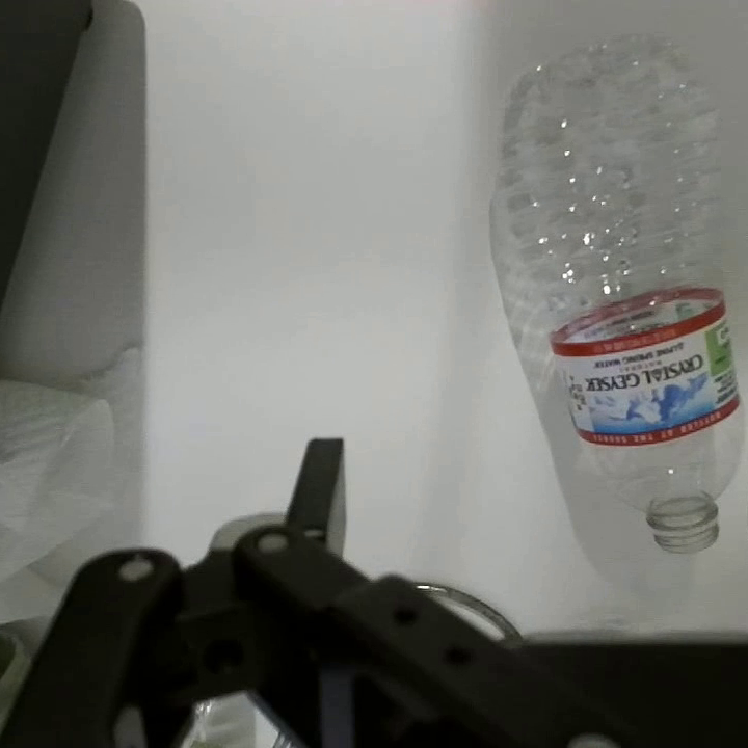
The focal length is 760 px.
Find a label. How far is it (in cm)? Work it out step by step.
Location: (642, 354)
Edge pixels: (567, 387), (730, 351)
Size in pixels = √((730 - 567)² + (387 - 351)²) = 167 px
Physical size ≈ 5.8 cm
Distance from the camera = focal length · physical size / size in pixels = 760 · 5.8 / 167 = 26.4 cm
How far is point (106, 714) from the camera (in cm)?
8.2
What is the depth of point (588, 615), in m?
0.367
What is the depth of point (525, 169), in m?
0.307
